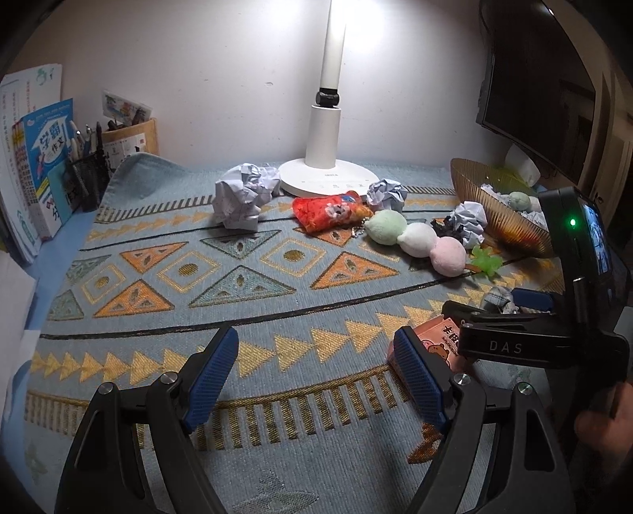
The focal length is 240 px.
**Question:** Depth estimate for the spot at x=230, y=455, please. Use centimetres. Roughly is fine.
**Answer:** 10

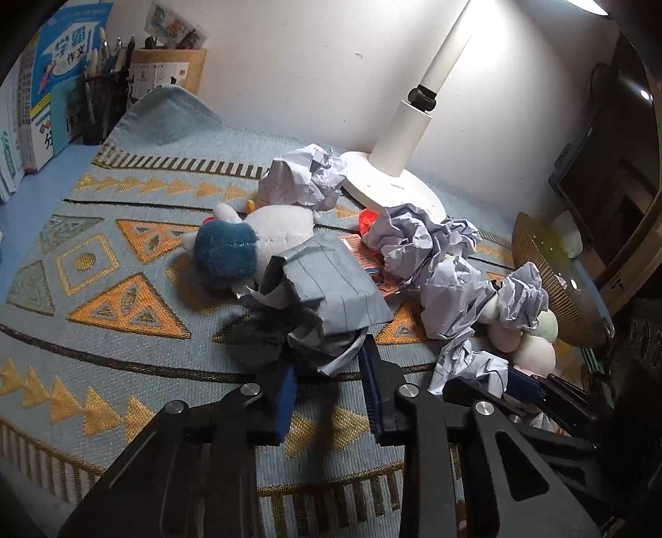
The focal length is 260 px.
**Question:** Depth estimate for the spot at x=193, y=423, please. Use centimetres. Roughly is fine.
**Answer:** 6

